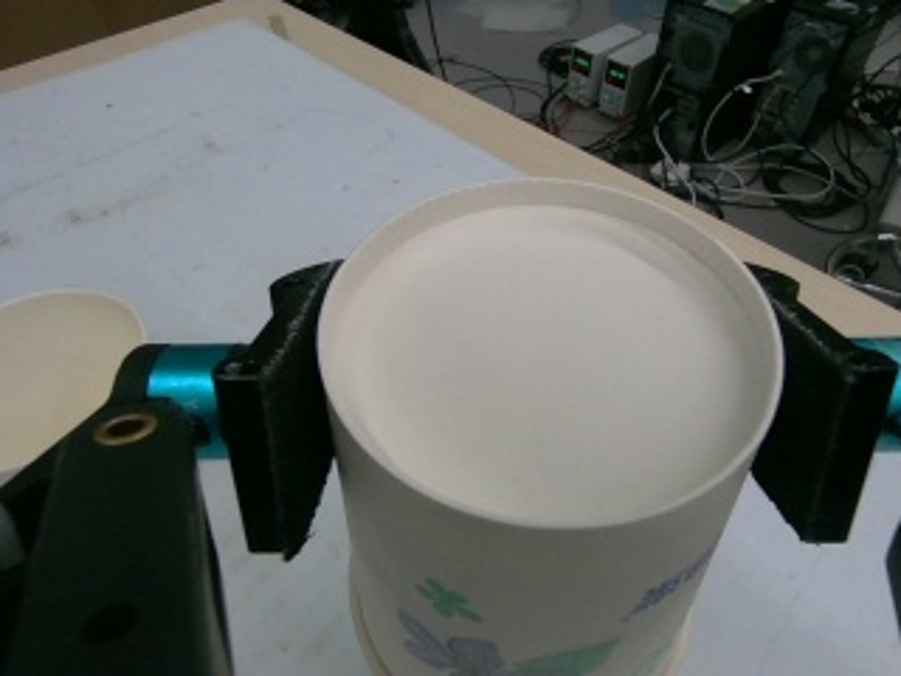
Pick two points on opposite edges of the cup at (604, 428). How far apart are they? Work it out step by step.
Physical size ≈ 5.2 cm
Endpoints: (333, 428), (764, 428)
Size in pixels = 764 − 333 = 431 px
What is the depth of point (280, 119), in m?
0.438
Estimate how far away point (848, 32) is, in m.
1.307
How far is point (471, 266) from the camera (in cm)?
9.1
